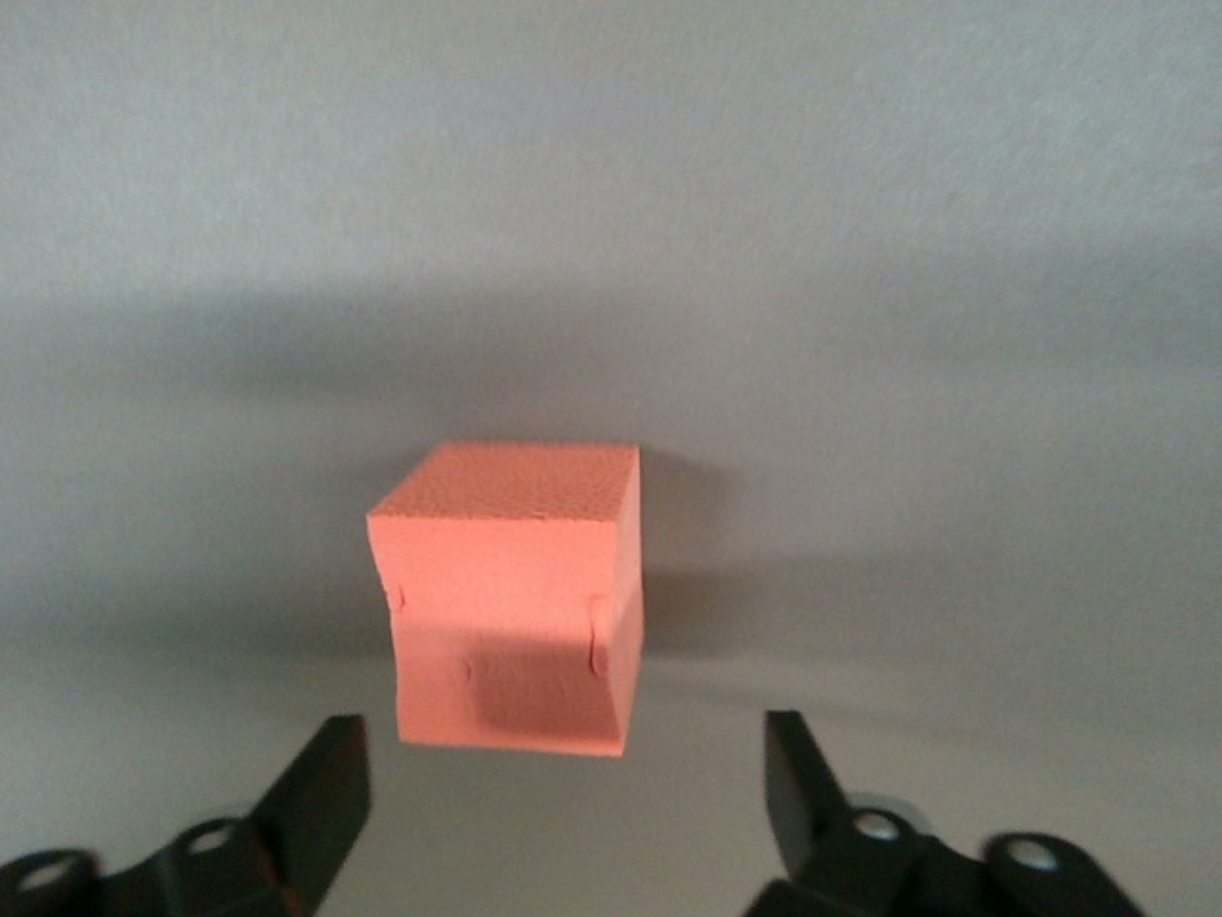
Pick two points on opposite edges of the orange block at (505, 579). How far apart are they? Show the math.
Real size ≈ 8.0 cm
Opposite edges: (505, 444), (505, 746)
Apparent size = 746 − 444 = 302 px
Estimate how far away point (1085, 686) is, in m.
0.218
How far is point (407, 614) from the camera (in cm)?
16.9
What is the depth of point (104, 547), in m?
0.240
